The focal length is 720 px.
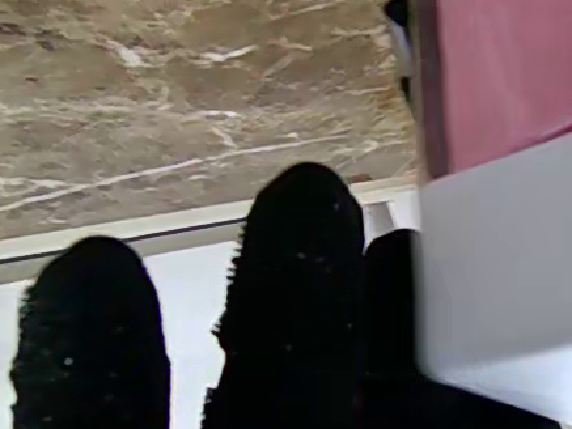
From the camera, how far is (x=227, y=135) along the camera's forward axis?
483 mm

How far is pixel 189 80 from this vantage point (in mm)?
414

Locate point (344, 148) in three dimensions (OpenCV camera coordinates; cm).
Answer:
(4.7, -4.9, 55.5)

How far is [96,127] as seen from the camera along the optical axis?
0.430 metres

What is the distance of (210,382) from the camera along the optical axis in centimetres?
61.4

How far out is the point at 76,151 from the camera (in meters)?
0.447

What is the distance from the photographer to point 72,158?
0.456 meters

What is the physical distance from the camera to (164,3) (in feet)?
1.151

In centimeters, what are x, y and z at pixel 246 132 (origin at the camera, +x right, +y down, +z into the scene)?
(-2.2, -5.2, 48.7)

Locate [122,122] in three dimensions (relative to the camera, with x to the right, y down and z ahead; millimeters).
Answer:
(-88, -50, 434)

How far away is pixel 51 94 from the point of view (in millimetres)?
393

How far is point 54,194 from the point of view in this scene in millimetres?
487
